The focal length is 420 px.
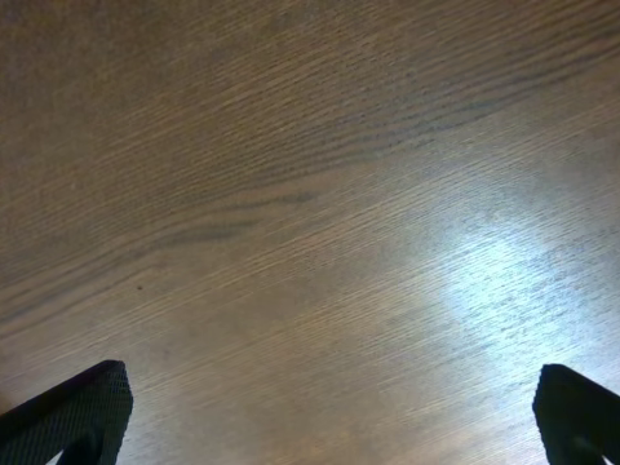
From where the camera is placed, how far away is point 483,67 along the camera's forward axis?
223mm

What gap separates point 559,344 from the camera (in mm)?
292

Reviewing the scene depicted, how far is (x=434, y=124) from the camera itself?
0.232m

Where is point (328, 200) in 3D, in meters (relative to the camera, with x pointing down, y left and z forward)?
(-0.019, -0.011, 0.245)

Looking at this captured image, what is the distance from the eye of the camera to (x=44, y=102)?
22.0 centimetres

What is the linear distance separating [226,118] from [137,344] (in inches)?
6.11

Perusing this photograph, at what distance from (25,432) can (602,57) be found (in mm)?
290

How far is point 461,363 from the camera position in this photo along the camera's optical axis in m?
0.293

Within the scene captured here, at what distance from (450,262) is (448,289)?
0.020 metres

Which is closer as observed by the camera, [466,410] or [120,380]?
[120,380]

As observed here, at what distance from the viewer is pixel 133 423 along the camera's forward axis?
0.971 ft

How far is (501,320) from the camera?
0.282 metres

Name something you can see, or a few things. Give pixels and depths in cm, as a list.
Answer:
- counter [336, 194]: 24.4 cm

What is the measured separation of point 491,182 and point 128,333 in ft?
0.800

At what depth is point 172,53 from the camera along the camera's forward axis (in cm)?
21.4

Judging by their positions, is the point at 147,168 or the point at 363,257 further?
the point at 363,257

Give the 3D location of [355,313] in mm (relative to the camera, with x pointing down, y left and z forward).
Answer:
(53, -30, 273)

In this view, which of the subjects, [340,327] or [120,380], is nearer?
[120,380]
